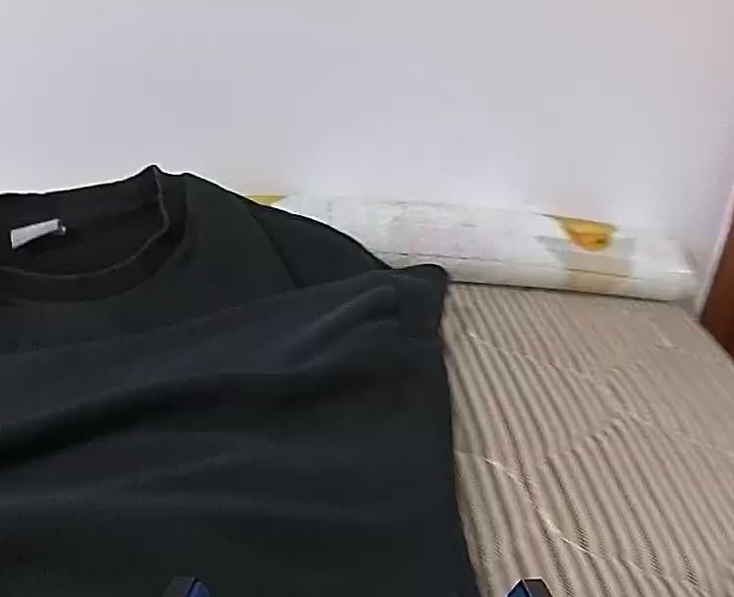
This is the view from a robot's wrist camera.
Give the depth of the spot at (729, 187) relative to the camera. [centimetres]

roughly 46 cm

How far does the spot at (94, 446) lie from the point of view of this shot in centimetres?

roughly 23 cm

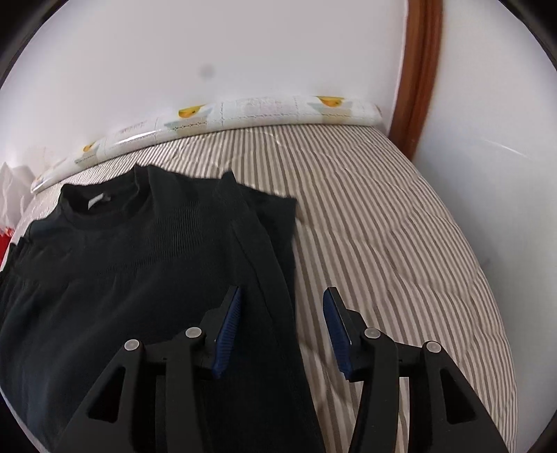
Give the depth of the spot at (347, 164) relative to the camera. [centimetres]

roughly 26 cm

How far does the spot at (390, 279) lie from the point of view of this shot in centimetres?

roughly 16 cm

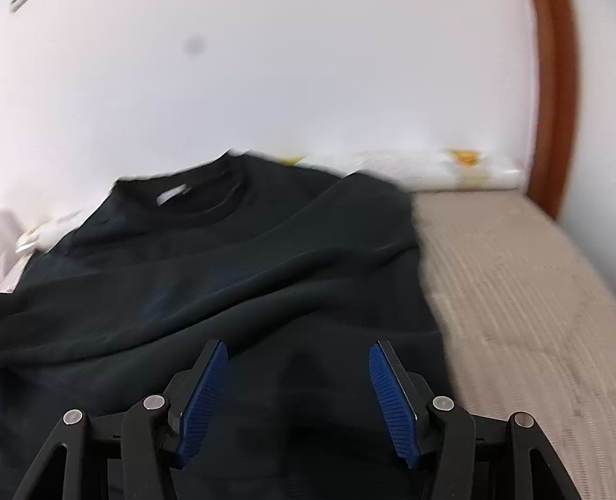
Give the depth of the spot at (474, 205) relative to the camera. [centimetres]

roughly 32 cm

How far does the spot at (454, 368) lie from the point of view of this shot in centimetres?

roughly 16 cm

